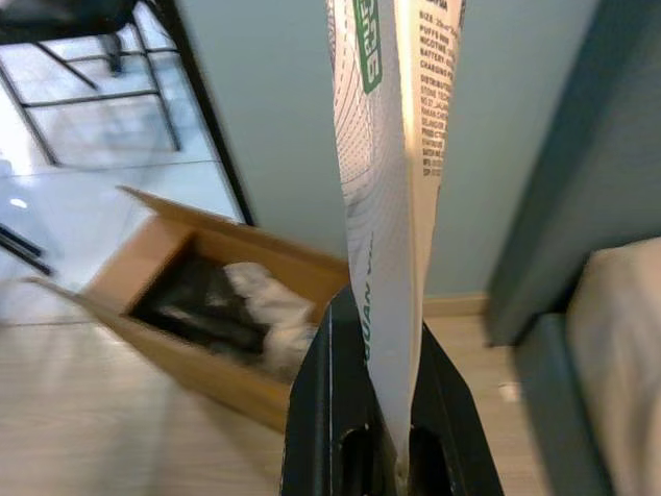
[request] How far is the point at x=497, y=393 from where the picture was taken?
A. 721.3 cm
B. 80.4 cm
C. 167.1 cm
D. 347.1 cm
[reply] B. 80.4 cm
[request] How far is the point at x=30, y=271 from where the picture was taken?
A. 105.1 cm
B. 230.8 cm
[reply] A. 105.1 cm
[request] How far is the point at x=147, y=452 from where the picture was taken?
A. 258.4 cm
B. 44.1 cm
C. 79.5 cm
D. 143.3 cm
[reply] C. 79.5 cm
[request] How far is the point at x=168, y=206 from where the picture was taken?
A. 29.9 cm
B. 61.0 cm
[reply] B. 61.0 cm
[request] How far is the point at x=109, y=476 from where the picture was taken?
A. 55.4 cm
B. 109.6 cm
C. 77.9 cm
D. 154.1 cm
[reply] C. 77.9 cm
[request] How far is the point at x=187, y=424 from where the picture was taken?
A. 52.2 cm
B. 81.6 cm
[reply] B. 81.6 cm
